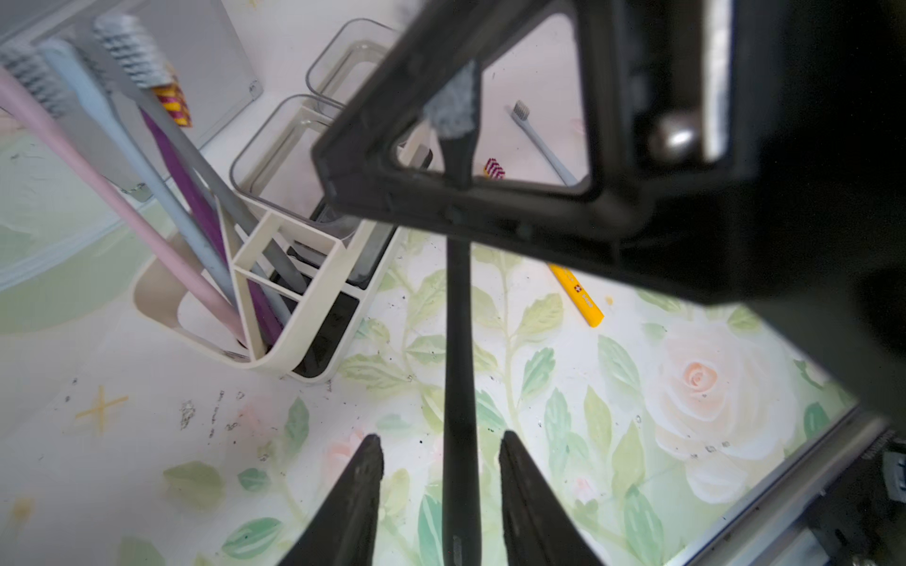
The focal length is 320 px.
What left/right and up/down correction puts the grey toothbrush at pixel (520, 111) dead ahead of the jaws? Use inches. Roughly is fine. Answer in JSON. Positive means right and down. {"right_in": 3, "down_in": -3}
